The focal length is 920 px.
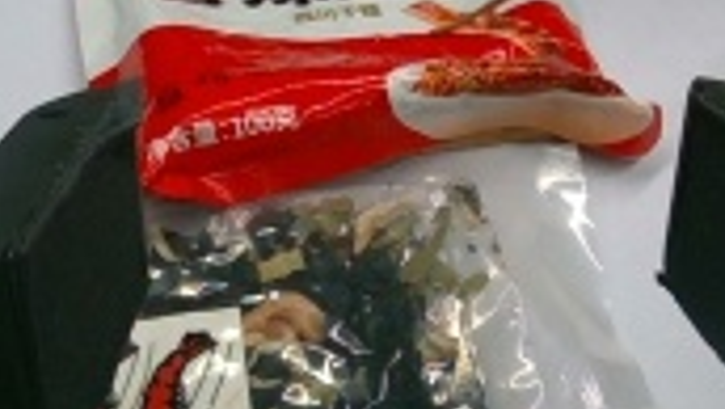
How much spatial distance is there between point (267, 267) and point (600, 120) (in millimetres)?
97

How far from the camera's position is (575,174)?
23.4 cm

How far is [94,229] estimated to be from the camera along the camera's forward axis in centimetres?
9.1

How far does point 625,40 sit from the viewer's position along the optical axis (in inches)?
11.00

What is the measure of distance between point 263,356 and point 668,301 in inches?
3.93

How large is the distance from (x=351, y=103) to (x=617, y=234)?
7.5cm

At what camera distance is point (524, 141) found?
0.24m

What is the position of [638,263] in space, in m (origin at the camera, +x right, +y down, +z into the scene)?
(0.068, 0.014, 0.226)

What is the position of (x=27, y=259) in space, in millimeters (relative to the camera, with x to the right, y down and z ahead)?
(-28, 5, 75)

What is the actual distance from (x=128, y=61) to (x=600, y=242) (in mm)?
132

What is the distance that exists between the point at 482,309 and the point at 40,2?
17.7cm

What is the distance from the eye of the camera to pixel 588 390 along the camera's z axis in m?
0.19

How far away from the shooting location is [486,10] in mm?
271

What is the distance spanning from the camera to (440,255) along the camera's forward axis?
209 millimetres

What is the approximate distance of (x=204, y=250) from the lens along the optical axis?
0.20 meters

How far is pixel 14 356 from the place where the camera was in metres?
0.08

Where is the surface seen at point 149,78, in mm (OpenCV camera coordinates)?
(-54, -32, 230)

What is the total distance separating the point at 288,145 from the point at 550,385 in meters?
0.08
